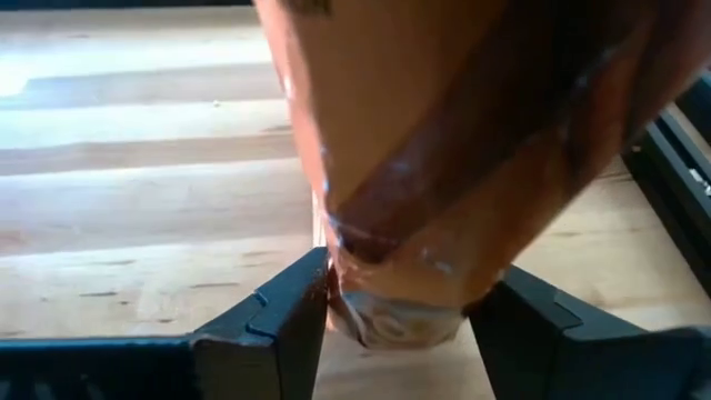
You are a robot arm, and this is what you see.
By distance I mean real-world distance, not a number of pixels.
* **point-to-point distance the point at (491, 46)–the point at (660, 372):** 4.3 cm.
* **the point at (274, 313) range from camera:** 6.5 cm.
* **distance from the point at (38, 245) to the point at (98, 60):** 12.8 cm.
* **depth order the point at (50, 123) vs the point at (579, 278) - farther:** The point at (50, 123).
